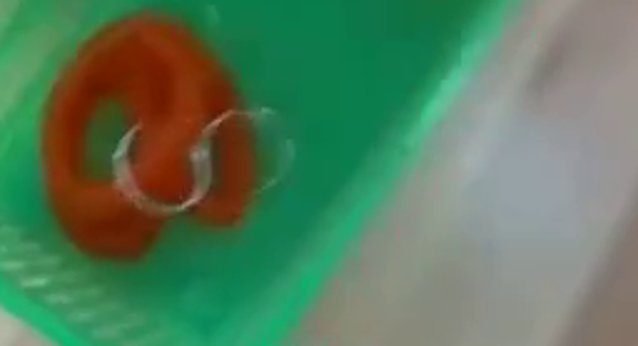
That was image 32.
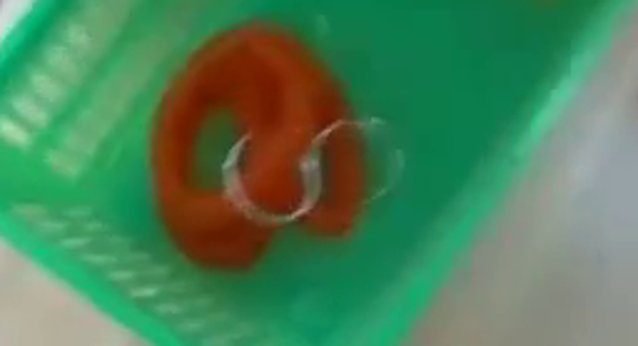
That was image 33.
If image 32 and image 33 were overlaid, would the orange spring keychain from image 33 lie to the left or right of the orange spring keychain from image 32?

Right.

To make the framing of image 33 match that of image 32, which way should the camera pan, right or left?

Right.

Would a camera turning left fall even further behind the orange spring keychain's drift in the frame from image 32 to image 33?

Yes.

